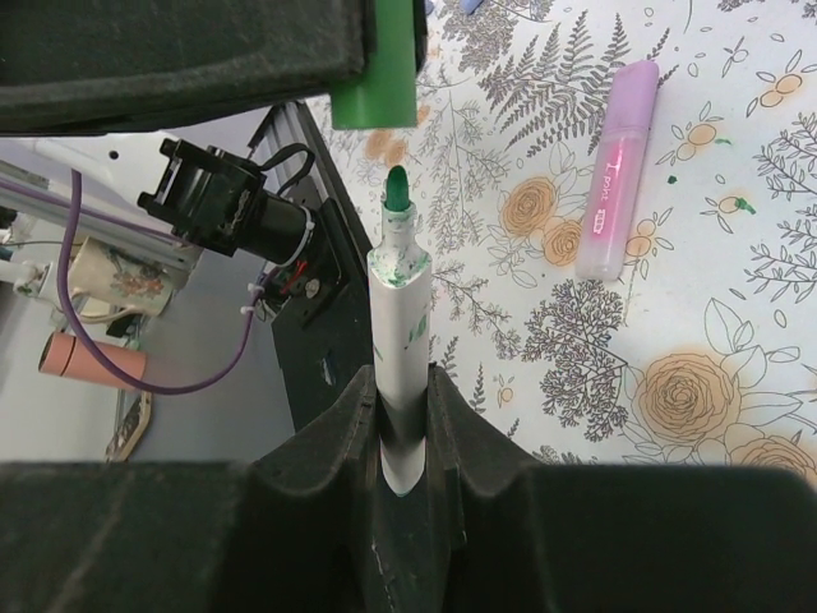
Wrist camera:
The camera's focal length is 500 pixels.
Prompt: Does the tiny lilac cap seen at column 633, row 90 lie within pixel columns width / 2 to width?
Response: yes

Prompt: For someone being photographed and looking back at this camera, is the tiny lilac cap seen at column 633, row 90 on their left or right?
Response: left

